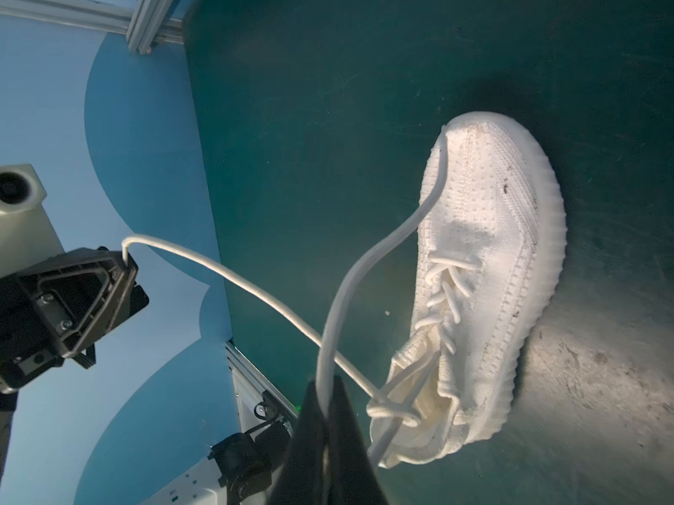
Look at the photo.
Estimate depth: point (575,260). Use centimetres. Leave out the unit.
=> 19
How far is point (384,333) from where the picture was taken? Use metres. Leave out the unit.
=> 0.33
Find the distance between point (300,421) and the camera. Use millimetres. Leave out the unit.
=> 78
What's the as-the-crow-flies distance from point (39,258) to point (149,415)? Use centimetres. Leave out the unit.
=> 66
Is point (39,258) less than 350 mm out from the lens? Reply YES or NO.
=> YES
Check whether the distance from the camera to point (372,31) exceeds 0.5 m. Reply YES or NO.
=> NO
